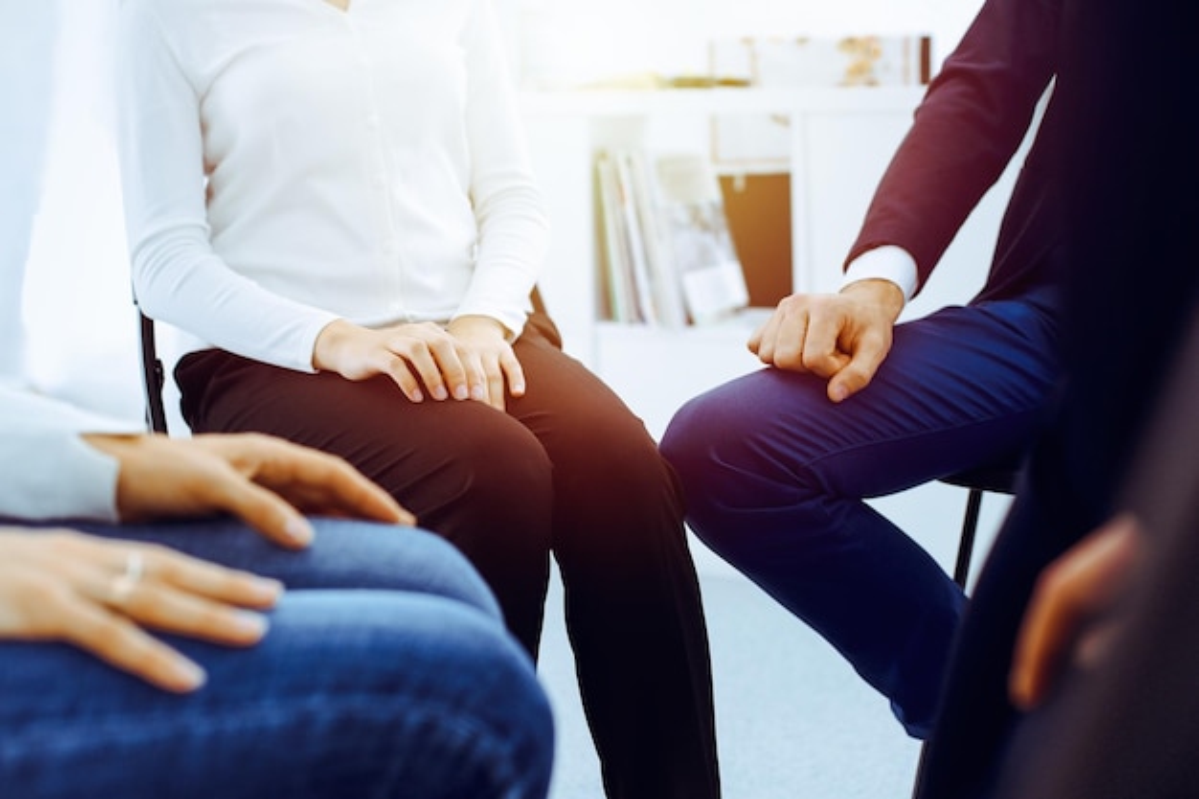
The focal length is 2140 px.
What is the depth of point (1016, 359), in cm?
222.7
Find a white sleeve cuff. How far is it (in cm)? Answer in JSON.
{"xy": [883, 269], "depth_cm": 231.7}
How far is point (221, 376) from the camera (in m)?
2.29
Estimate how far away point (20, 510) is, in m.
1.72
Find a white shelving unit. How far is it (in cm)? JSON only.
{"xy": [818, 217], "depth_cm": 327.3}
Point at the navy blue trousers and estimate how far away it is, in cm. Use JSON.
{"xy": [857, 455], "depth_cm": 220.2}
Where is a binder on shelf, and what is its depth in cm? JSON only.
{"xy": [665, 240], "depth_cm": 336.7}
